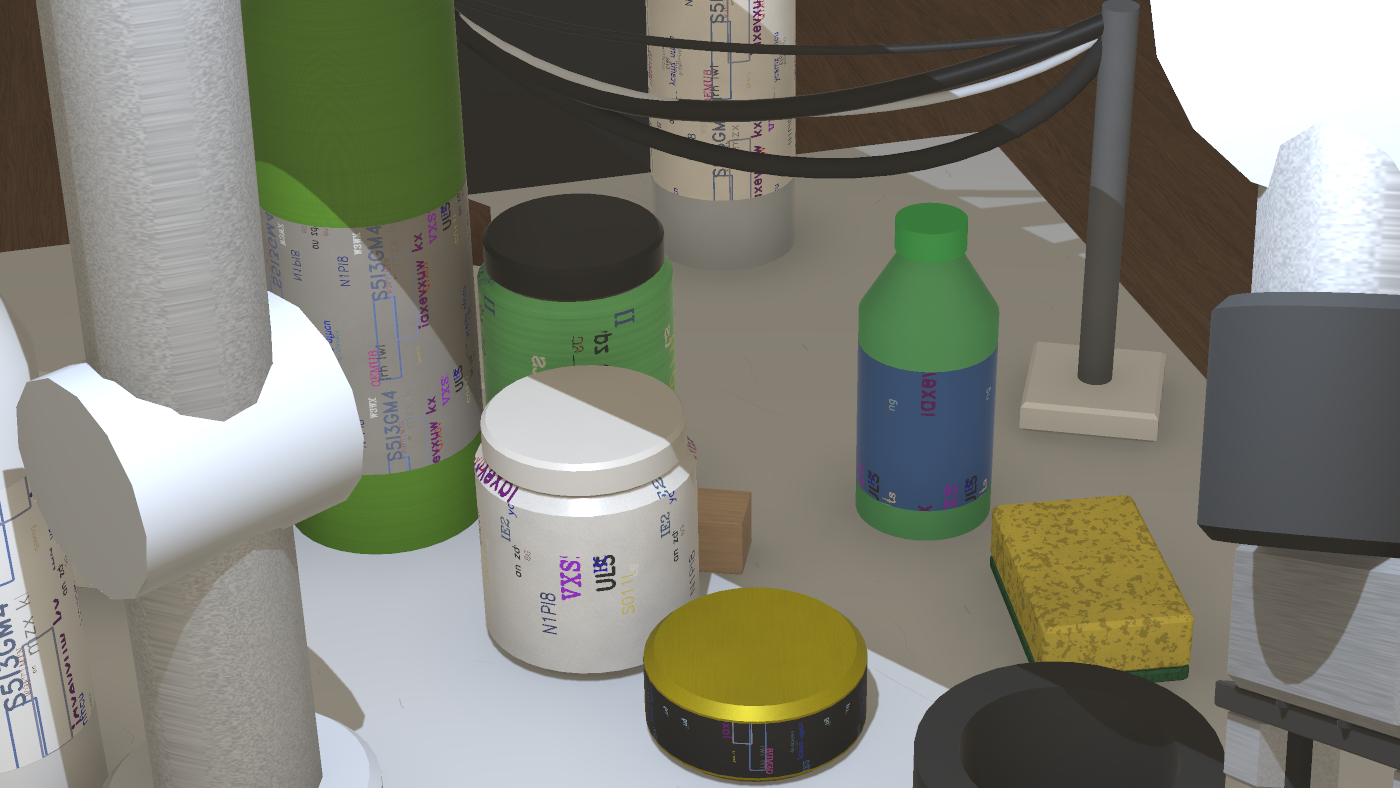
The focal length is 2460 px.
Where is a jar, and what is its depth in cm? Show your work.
Location: (585, 516)
Endpoints: (583, 365), (590, 675)
Size in pixels = √((590 − 583)² + (675 − 365)²) = 310 px
Physical size ≈ 12.3 cm
Depth = focal length × physical size / size in pixels = 2460 × 12.3 / 310 = 97.6 cm
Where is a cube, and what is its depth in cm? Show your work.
Location: (724, 530)
Endpoints: (724, 490), (724, 572)
Size in pixels = 572 − 490 = 82 px
Physical size ≈ 3.5 cm
Depth = focal length × physical size / size in pixels = 2460 × 3.5 / 82 = 105.0 cm
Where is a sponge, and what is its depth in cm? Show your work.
Location: (1091, 587)
Endpoints: (1003, 599), (1177, 585)
Size in pixels = √((1177 − 1003)² + (599 − 585)²) = 175 px
Physical size ≈ 7.2 cm
Depth = focal length × physical size / size in pixels = 2460 × 7.2 / 175 = 101.2 cm
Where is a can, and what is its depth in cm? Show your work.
Location: (755, 684)
Endpoints: (644, 684), (866, 684)
Size in pixels = 866 − 644 = 222 px
Physical size ≈ 8.3 cm
Depth = focal length × physical size / size in pixels = 2460 × 8.3 / 222 = 92.0 cm
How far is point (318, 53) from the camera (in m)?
0.941
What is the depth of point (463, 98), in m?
2.218
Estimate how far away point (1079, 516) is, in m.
1.014
